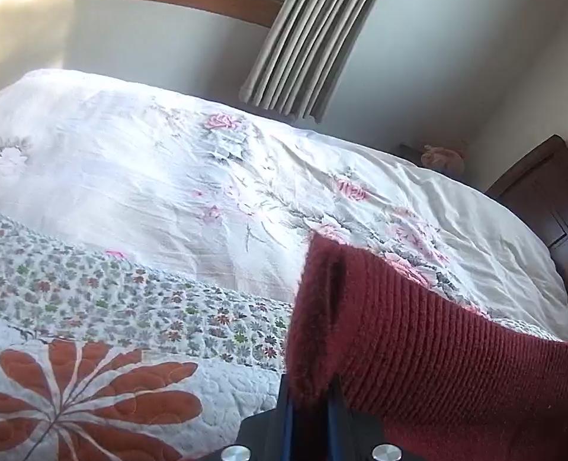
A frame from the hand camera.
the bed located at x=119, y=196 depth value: 0.70 metres
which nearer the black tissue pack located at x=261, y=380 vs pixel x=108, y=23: not in the image
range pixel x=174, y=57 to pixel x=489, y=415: 1.77 metres
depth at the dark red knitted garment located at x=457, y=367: 0.13 metres
